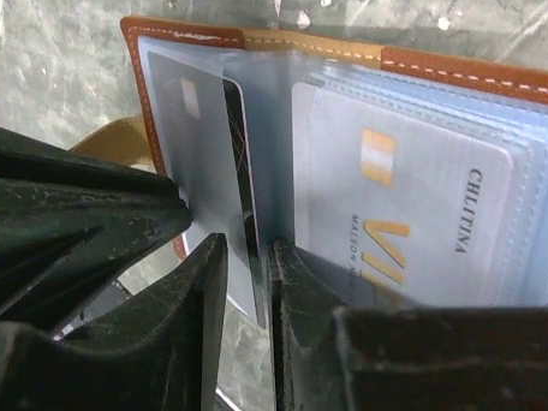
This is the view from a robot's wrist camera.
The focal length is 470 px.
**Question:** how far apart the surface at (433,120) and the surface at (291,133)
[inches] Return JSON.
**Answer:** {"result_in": 1.6}

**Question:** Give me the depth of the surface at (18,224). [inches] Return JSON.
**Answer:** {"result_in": 5.0}

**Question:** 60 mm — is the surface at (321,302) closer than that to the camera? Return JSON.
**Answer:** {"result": false}

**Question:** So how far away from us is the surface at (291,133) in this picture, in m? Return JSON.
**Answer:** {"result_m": 0.120}

